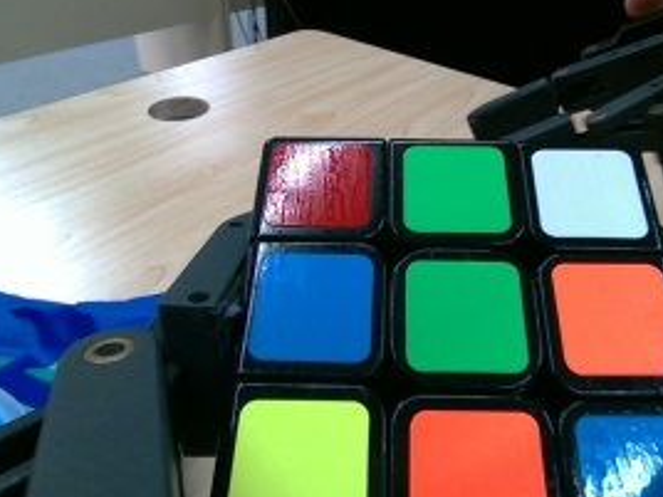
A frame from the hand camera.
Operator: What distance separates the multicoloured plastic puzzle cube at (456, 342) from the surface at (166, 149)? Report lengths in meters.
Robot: 0.366 meters
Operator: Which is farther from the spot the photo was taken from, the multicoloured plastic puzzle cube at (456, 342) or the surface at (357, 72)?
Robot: the surface at (357, 72)
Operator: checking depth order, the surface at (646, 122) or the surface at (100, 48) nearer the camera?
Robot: the surface at (646, 122)
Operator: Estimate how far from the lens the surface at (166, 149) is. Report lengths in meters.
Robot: 0.403 meters
